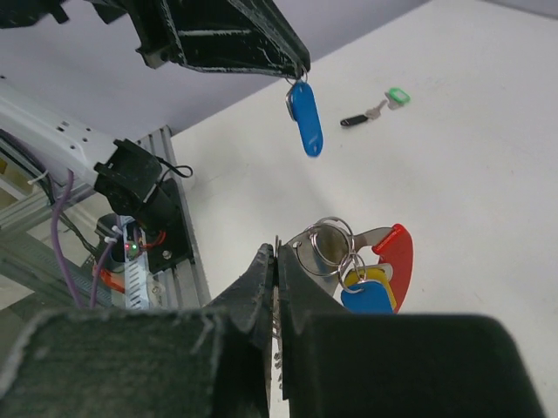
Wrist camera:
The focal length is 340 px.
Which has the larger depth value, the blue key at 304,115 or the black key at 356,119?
black key
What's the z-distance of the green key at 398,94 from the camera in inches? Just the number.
22.6
